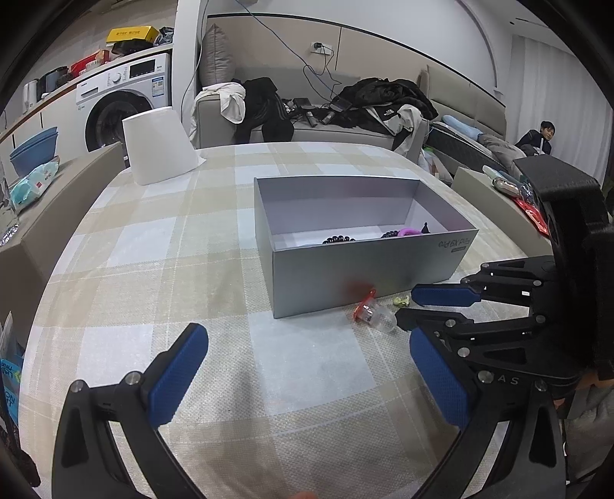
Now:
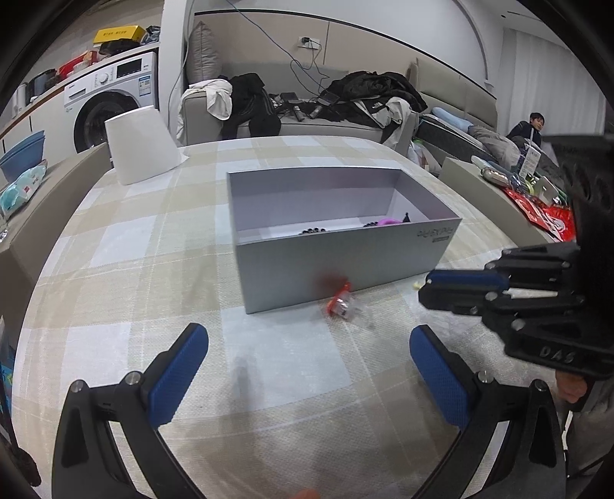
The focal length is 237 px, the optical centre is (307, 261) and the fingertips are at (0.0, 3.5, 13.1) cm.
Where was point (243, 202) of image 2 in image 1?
[270, 208]
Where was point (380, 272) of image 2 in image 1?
[402, 280]
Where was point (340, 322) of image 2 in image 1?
[365, 328]
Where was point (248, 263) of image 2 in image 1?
[279, 270]
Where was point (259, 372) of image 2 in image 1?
[285, 376]
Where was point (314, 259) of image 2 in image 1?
[342, 266]
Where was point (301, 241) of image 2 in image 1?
[330, 249]
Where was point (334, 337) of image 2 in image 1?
[359, 342]
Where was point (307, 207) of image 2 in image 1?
[330, 215]
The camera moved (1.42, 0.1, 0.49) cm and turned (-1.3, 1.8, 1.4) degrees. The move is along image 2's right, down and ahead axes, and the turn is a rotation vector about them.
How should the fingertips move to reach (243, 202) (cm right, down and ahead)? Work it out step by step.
In image 1: (270, 208)
Lens distortion: small
With the camera's turn undone = (270, 208) rotated by (1.3, -1.8, -1.4) degrees = (261, 203)
Shift in x = 261 - 243 = 18 px
Pixels from centre = 261 - 307 = -46 px
Depth = (focal length * move right - pixels from centre * move ahead) / shift = (237 * 1.42 - (-46) * 0.49) / 18 = (336.54 - (-22.54)) / 18 = 359.08 / 18 = 19.9 cm
Right of the camera ~ -5.6 cm
Down from the camera ~ -5.2 cm
From the fingertips = (right, down, depth) - fingertips = (-5.6, -5.2, 19.9) - (0.0, 3.5, 13.1) = (-5.6, -8.7, 6.8) cm
Would the fingertips close on that exact spot? no
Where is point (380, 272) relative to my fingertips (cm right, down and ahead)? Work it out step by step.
In image 1: (402, 280)
Lens distortion: too large to triangulate
Estimated depth ~ 17.8 cm
Right of the camera ~ 5.7 cm
Down from the camera ~ 0.9 cm
From the fingertips = (right, down, depth) - fingertips = (5.7, 0.9, 17.8) - (0.0, 3.5, 13.1) = (5.7, -2.6, 4.7) cm
Would the fingertips close on that exact spot? no
